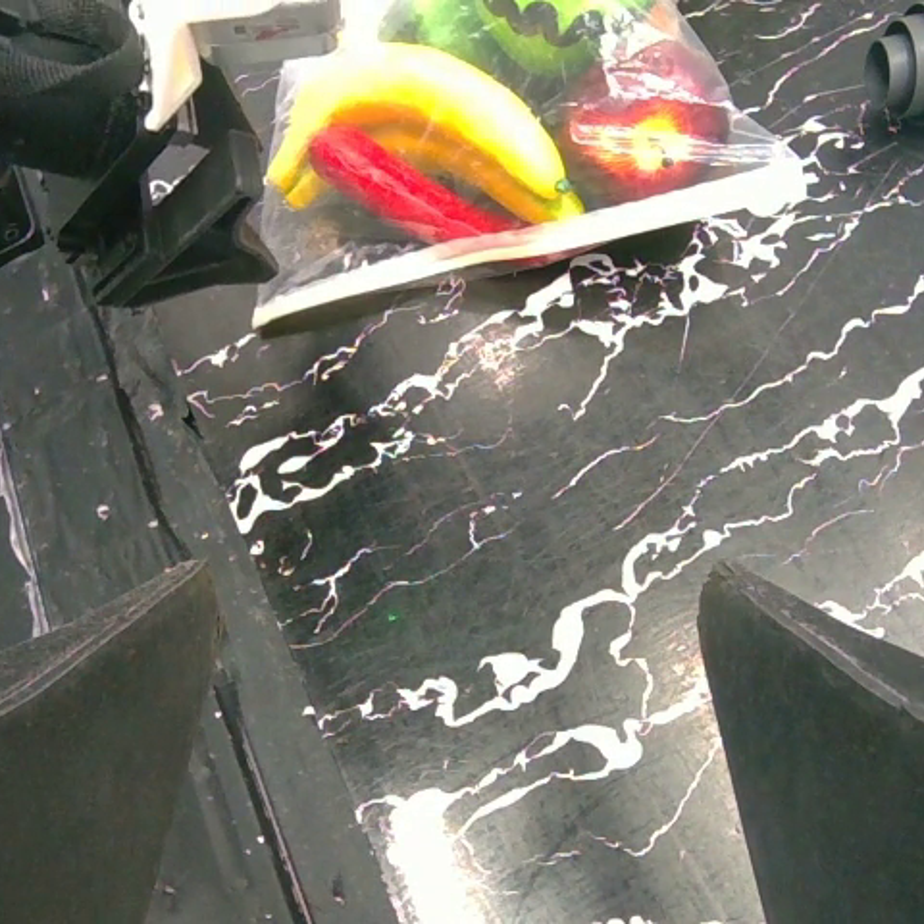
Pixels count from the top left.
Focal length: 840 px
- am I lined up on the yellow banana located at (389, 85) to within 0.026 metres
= no
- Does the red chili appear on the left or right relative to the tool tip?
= left
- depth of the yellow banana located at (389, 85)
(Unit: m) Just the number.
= 0.387
